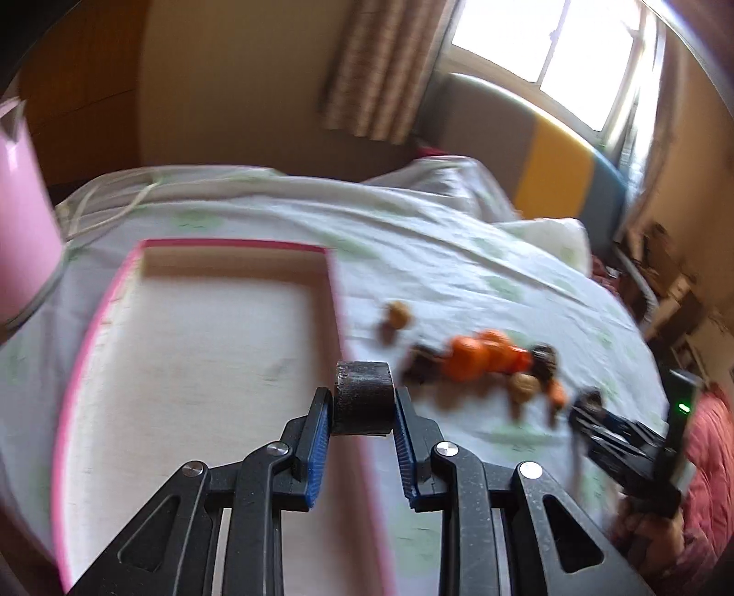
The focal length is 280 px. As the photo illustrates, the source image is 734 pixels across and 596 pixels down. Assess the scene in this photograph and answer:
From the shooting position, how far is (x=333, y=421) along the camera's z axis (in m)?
0.110

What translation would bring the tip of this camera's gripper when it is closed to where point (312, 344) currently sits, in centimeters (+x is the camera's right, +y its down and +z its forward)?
(-3.7, -1.7, 8.1)

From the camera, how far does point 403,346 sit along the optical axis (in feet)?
0.783

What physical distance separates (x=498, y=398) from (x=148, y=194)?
50.0cm

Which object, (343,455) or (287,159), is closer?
(343,455)

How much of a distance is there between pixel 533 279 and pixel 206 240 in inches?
17.58

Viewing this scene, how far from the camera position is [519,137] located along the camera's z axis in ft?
2.574

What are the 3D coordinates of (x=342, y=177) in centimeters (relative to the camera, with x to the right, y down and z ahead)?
(-8.1, -63.8, 114.5)

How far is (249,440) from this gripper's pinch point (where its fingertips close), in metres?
0.081

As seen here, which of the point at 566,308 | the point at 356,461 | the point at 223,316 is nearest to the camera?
the point at 356,461

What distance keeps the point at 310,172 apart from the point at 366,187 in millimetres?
910

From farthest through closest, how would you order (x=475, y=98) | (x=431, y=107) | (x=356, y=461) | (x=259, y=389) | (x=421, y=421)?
(x=431, y=107) → (x=475, y=98) → (x=259, y=389) → (x=356, y=461) → (x=421, y=421)

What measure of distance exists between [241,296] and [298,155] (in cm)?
112.5

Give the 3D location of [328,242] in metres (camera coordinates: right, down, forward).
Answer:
(-0.036, -0.087, 0.305)

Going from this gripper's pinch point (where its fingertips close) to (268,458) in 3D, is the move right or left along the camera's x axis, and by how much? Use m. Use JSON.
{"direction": "left", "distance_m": 0.026}

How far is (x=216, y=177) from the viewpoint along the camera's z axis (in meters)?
0.334

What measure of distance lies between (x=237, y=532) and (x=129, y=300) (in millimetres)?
234

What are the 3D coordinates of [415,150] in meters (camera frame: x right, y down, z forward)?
(0.200, -0.618, 0.881)

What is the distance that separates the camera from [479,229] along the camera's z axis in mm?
441

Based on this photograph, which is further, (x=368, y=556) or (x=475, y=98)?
(x=475, y=98)

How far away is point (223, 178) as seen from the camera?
332 mm

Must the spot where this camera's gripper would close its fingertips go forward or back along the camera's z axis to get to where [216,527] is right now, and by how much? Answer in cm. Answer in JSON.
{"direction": "back", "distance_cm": 7.9}

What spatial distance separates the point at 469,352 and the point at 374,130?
0.946 metres

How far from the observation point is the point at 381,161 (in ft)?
3.491

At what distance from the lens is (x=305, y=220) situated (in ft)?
1.049

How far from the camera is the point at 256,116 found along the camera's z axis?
3.087ft

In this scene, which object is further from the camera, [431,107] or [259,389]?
[431,107]
